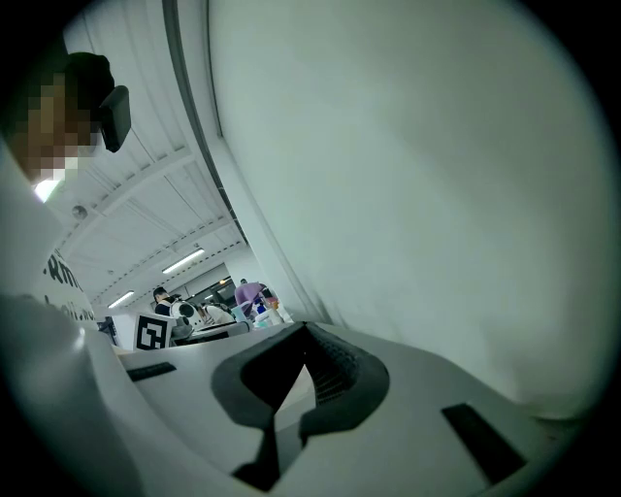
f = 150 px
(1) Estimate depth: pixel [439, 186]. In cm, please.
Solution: approx. 12.4 centimeters
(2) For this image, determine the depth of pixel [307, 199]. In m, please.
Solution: approx. 0.395 meters
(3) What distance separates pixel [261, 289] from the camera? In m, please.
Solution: approx. 0.626 meters
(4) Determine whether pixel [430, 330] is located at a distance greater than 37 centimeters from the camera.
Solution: nope
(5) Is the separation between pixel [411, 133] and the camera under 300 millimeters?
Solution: yep
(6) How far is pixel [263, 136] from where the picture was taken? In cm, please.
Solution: approx. 42.2 centimeters
